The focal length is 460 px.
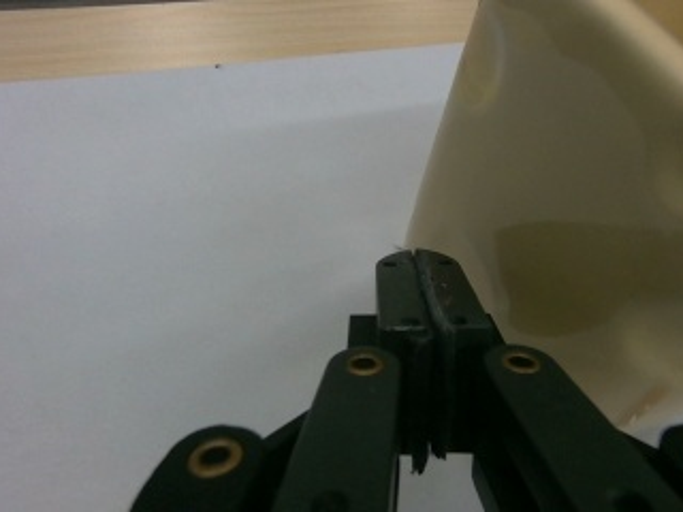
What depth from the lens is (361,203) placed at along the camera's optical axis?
18.4cm

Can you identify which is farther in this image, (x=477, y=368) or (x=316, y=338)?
(x=316, y=338)

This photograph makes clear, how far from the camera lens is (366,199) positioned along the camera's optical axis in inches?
7.31

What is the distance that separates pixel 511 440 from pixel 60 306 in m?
0.142

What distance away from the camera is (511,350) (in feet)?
0.239

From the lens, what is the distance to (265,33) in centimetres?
28.0

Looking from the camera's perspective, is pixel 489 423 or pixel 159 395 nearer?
pixel 489 423

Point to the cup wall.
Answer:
(615, 233)

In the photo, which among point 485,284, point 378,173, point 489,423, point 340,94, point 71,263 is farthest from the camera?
point 340,94

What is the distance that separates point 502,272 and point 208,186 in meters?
0.124

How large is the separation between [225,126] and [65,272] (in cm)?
8.6

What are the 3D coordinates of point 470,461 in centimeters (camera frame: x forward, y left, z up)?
(11.8, -3.4, -5.4)

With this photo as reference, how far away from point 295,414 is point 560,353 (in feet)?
0.254

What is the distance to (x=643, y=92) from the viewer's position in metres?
0.061

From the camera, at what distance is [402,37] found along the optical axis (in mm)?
291

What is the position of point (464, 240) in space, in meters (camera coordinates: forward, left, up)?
(0.111, -0.030, 0.004)

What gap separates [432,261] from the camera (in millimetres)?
103

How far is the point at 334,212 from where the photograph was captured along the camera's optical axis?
0.592 ft
